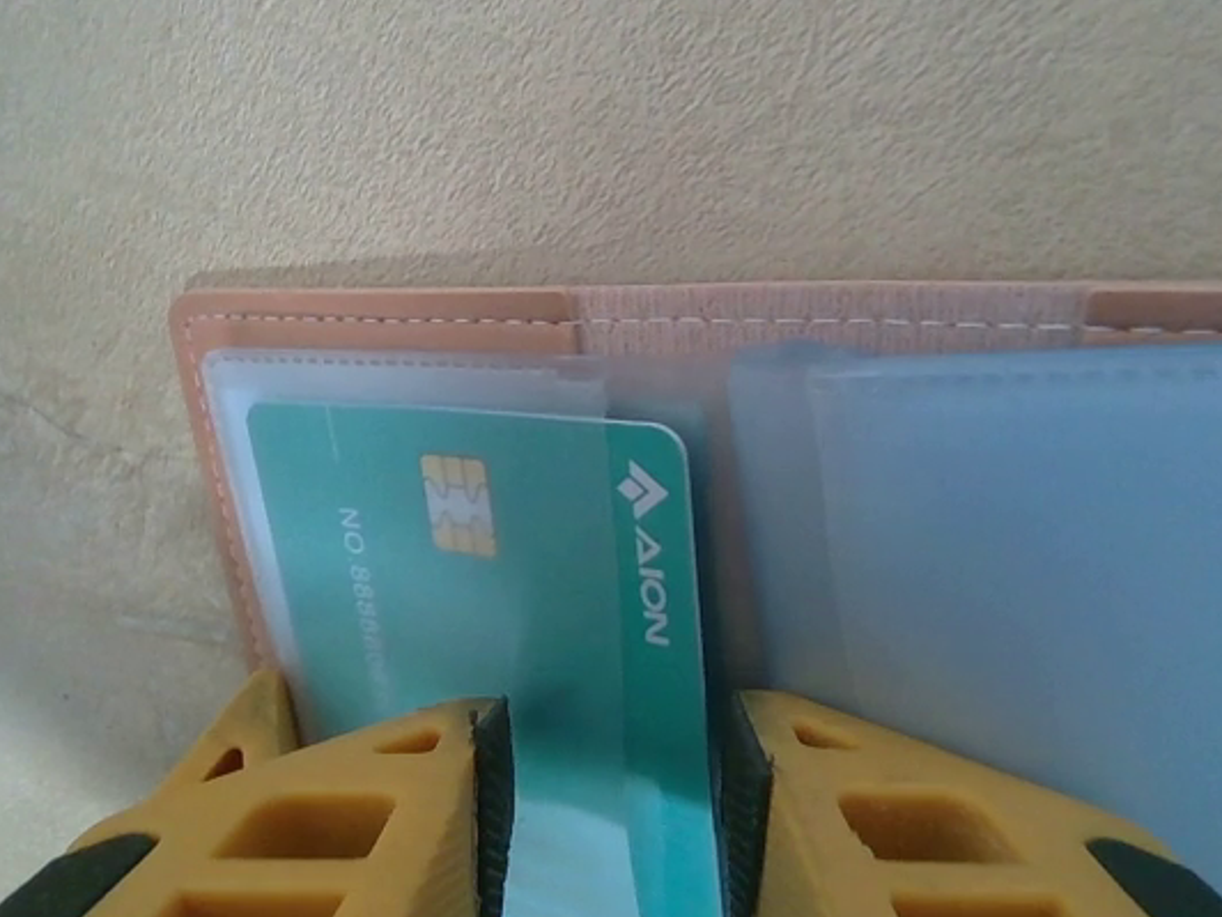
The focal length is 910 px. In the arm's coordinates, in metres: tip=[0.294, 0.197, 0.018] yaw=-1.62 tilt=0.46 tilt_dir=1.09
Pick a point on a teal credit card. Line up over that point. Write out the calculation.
Teal credit card: pixel (552, 552)
Where the gripper would land: (621, 734)
Error right in the picture ≈ -0.007 m
Error up in the picture ≈ 0.021 m
Picture right, in the arm's axes = (cos(yaw), sin(yaw)) = (cos(-1.62), sin(-1.62)) = (-0.049, -0.999)
Picture up, in the arm's axes = (-sin(yaw), cos(yaw)) = (0.999, -0.049)
Move = error right × picture right + error up × picture up = -0.007 × (-0.049, -0.999) + 0.021 × (0.999, -0.049) = (0.021, 0.006) m
New position = tip + move = (0.294, 0.197) + (0.021, 0.006) = (0.315, 0.203) m
Length of the move = √(0.021² + 0.006²) = 0.022 m
Lined up already (within 0.02 m)? 0.022 ≥ 0.02, so no
